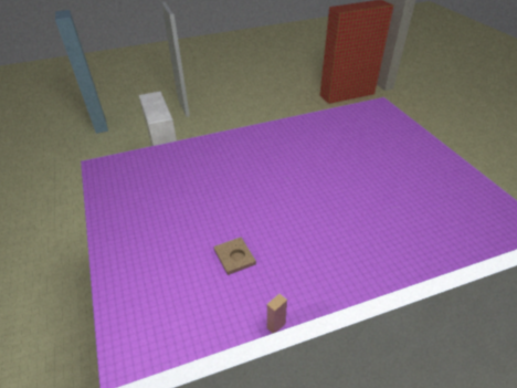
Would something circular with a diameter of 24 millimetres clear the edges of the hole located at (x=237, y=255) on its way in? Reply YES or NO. YES
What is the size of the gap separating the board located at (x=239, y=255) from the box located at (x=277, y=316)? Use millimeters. 183
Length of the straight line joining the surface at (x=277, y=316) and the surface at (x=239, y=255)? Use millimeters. 278
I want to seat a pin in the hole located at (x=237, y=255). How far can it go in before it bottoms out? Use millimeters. 16
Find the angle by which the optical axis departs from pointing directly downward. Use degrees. 50
